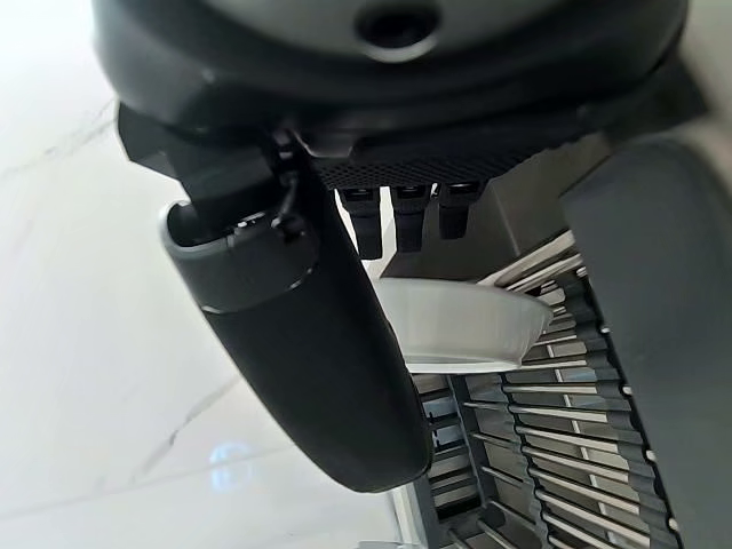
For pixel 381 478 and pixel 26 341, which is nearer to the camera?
pixel 381 478

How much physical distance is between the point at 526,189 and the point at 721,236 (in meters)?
0.115

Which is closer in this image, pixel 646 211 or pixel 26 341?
pixel 646 211

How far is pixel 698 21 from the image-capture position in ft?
0.198

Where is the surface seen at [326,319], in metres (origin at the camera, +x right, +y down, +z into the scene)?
(-0.007, 0.006, 0.064)

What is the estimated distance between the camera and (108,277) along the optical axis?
0.500 meters

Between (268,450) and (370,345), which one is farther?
(268,450)

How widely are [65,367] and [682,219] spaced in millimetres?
622

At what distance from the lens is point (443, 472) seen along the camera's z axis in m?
0.354

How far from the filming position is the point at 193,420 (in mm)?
464

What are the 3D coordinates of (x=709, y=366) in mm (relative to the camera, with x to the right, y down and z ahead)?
(72, 17, 70)

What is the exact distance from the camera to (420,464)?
89 mm

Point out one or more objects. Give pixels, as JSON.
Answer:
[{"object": "plate", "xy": [463, 326]}]

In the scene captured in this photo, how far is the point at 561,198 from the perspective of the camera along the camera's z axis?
0.330 ft

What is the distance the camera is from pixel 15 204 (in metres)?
0.507

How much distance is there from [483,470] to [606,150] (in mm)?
344

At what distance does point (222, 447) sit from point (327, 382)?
472mm

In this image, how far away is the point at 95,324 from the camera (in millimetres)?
481
